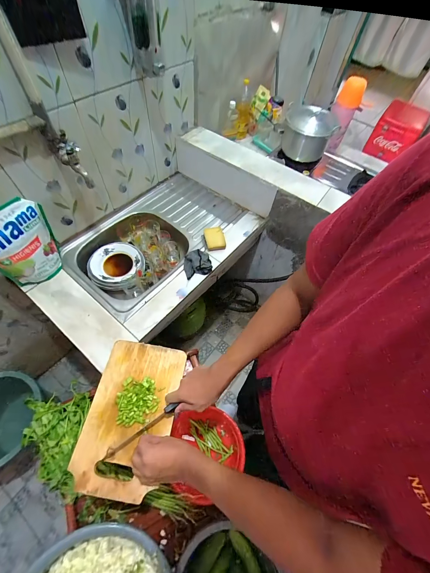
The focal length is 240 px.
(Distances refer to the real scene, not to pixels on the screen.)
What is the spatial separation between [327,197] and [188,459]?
0.90 m

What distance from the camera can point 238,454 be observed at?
0.63 metres

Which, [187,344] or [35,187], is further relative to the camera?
[187,344]

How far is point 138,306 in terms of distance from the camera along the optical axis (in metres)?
0.78

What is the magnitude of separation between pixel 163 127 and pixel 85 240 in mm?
523

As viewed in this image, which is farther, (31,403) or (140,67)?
(140,67)

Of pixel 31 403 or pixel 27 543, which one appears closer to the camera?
pixel 31 403

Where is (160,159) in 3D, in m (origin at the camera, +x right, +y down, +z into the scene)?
(-0.233, -0.548, 1.040)

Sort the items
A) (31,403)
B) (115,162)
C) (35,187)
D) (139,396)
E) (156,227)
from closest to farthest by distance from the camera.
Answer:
1. (139,396)
2. (31,403)
3. (35,187)
4. (115,162)
5. (156,227)

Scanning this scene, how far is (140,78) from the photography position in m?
0.77

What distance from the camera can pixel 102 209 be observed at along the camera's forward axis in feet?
3.11

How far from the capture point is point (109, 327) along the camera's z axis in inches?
29.27

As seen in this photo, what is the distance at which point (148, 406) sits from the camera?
1.727 feet

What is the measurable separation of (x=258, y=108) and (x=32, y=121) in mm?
1328

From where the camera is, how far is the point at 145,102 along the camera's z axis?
2.714 feet

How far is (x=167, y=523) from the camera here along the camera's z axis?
0.59 metres

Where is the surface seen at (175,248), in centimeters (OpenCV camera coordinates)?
(-15.9, -15.3, 97.6)

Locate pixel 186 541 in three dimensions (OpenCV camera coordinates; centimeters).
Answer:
(-7.0, 61.4, 58.2)

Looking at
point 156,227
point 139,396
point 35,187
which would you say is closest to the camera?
point 139,396

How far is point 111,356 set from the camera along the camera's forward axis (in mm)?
579

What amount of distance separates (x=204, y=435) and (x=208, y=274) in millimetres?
491

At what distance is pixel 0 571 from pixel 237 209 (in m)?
1.71

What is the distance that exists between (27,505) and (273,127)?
7.445ft
